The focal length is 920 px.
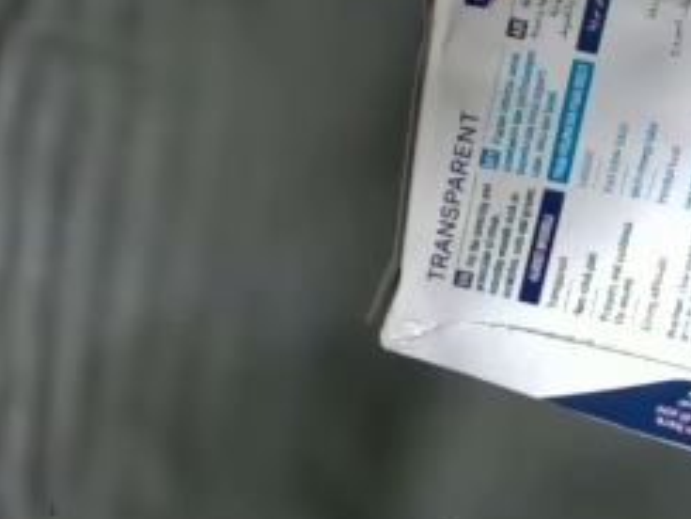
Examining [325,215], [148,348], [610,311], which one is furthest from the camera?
[148,348]

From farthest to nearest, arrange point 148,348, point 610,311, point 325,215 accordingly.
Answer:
point 148,348, point 325,215, point 610,311

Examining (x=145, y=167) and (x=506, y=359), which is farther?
(x=145, y=167)

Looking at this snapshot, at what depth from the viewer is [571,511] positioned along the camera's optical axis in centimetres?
18.3

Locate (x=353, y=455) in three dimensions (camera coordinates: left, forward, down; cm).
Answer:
(-0.2, 19.6, 4.0)

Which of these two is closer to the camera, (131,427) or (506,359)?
(506,359)

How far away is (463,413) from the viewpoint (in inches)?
7.27

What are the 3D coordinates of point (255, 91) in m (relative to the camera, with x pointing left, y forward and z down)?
(0.017, 0.179, -0.033)

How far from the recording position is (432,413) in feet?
0.61

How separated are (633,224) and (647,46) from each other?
2.8 cm

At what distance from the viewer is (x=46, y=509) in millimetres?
226

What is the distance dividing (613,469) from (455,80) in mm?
85

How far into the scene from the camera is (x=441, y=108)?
0.14m

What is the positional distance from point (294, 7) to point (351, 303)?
59 mm

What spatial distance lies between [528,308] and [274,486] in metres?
0.08

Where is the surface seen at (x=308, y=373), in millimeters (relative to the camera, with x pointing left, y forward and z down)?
(7, 194, 23)

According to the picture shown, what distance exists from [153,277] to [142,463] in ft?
0.14

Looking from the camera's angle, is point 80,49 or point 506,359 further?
point 80,49

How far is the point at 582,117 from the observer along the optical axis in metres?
0.14

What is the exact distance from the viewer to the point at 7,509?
230mm

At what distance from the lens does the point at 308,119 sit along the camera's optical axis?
17.7 cm

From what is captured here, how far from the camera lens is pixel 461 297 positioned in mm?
153

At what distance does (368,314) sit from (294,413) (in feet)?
0.09
